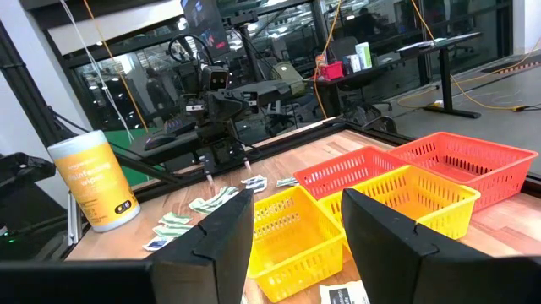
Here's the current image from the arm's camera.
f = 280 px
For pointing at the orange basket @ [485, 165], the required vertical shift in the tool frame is down.
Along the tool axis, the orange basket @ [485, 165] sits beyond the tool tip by 10.4 in.
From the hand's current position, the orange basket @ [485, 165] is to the right.
